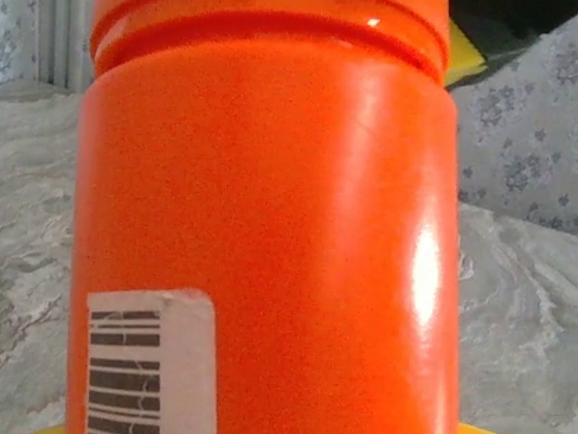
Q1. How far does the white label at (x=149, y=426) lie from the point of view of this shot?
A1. It's about 2 inches away.

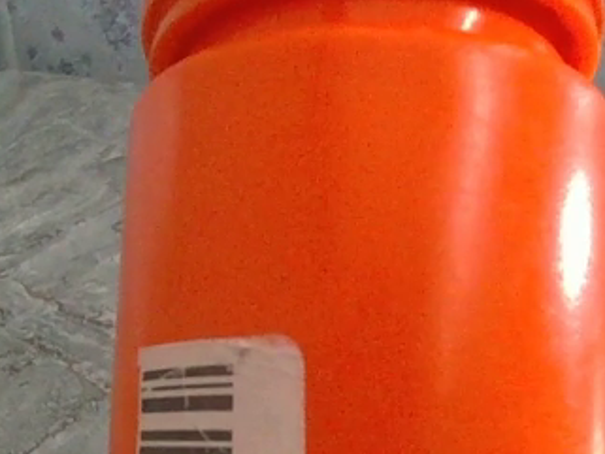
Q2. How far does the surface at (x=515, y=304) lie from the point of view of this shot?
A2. It's about 2 inches away.

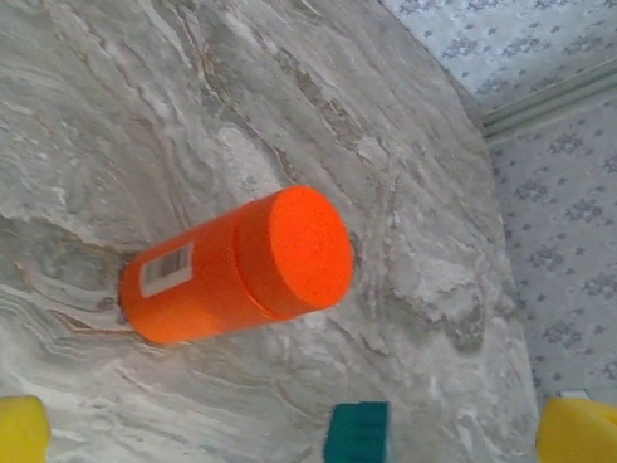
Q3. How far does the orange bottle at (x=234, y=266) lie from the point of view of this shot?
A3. It's about 7 inches away.

